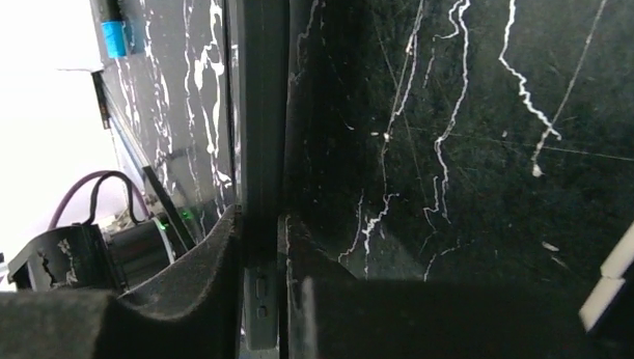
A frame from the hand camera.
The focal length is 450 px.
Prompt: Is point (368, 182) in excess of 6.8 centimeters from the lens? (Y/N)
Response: Y.

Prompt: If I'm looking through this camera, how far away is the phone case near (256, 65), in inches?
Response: 4.1 inches.

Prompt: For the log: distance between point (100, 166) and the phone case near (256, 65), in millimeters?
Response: It comes to 703 millimeters.

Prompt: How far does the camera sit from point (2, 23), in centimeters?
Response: Looks like 51.2 centimeters.

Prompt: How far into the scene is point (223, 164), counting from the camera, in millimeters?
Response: Close to 272 millimeters.

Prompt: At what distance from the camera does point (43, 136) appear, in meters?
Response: Depth: 0.631 meters.

